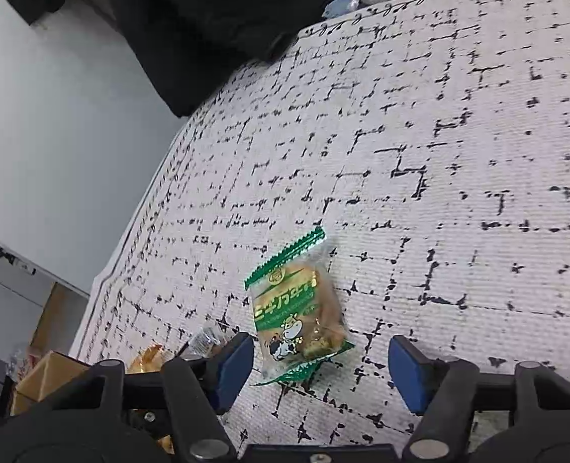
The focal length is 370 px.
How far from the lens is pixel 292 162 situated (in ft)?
0.95

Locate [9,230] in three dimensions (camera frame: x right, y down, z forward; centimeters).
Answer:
(-96.9, -1.8, 105.6)

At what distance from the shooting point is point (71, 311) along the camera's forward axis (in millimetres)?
1873

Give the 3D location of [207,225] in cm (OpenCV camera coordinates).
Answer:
(-7.0, -0.5, 33.7)

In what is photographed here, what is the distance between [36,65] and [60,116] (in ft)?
0.76

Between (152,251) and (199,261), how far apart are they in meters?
0.12

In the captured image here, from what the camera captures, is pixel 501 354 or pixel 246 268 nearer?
pixel 501 354

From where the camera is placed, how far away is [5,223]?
1.04 m

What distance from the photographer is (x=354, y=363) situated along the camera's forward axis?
0.555ft

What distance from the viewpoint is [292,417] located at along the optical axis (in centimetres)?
17.7

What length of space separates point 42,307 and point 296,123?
2491 mm

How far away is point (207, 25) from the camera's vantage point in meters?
0.40

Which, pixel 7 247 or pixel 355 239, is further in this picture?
pixel 7 247

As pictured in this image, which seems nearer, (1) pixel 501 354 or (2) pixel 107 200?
(1) pixel 501 354

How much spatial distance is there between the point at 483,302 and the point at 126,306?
36.1 centimetres

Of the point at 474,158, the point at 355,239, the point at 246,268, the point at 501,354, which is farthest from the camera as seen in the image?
the point at 246,268

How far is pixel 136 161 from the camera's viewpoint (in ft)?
4.53

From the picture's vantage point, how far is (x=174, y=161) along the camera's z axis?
1.586 feet

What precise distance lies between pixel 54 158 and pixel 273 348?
132.0 centimetres

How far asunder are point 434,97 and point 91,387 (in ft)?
0.79

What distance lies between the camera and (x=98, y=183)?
4.206 feet

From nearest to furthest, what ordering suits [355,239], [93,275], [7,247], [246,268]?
[355,239]
[246,268]
[7,247]
[93,275]

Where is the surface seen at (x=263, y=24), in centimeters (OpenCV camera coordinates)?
(-3.1, -24.8, 40.1)
